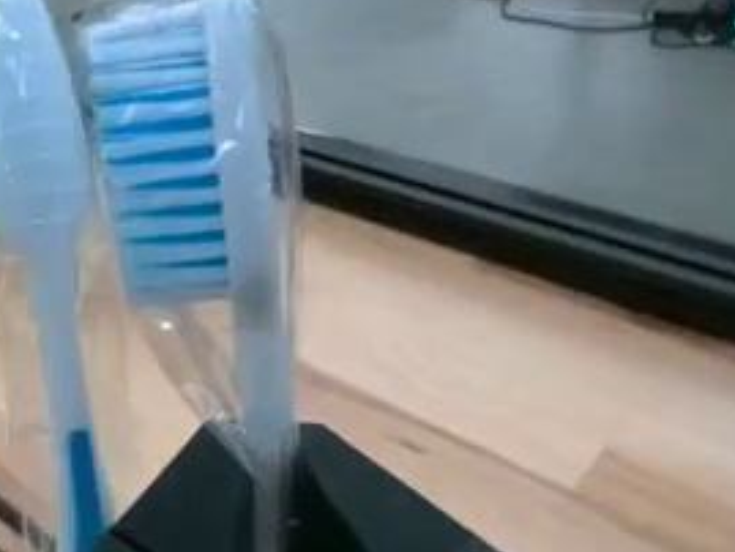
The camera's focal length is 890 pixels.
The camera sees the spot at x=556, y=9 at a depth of 323.8 cm.
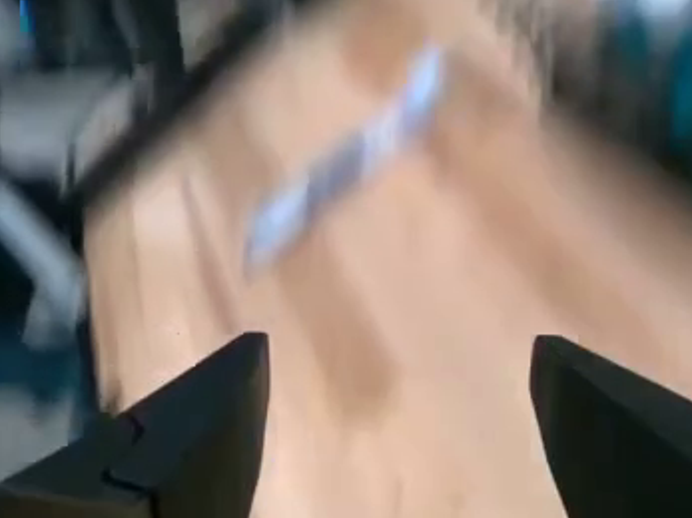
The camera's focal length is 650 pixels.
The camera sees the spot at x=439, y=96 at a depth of 45.4 cm.
